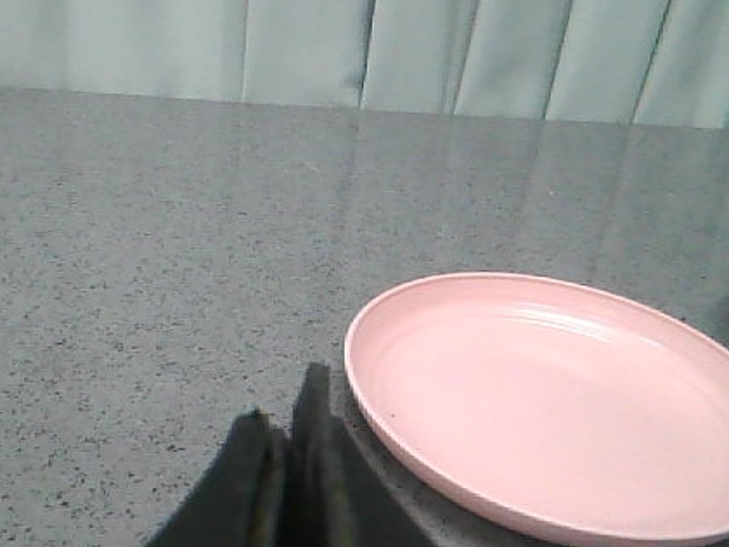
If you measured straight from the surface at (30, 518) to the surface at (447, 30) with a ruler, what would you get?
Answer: 0.629 m
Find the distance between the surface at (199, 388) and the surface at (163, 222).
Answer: 0.187 m
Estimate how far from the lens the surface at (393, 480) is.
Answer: 0.351 m
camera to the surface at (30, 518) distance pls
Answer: 0.306 m
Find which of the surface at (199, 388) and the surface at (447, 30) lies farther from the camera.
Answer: the surface at (447, 30)
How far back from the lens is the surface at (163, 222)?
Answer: 0.547 m
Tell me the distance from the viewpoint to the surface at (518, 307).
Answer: 0.473 m
